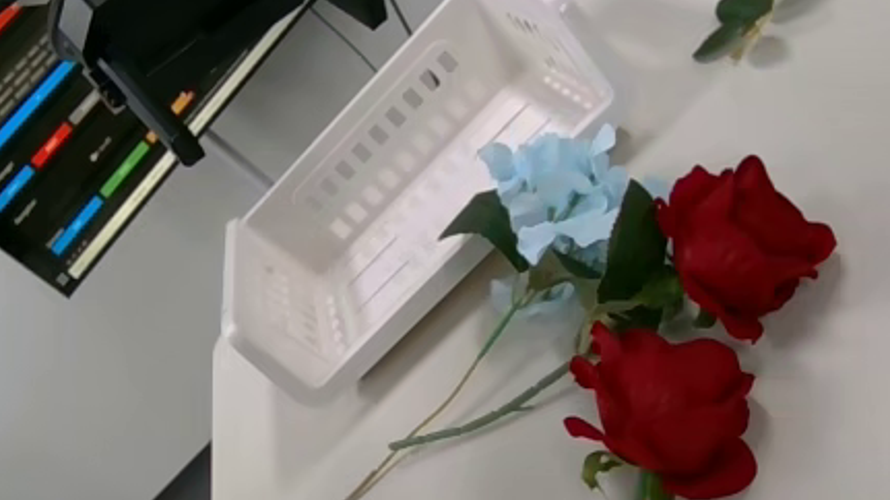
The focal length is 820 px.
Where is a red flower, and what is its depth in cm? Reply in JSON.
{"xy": [690, 416], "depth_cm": 35.2}
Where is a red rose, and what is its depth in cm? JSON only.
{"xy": [740, 251], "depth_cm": 37.9}
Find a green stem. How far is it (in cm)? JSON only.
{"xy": [523, 401], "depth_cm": 51.2}
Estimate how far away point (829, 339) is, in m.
0.378
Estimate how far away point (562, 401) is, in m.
0.489
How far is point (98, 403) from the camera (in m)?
2.683
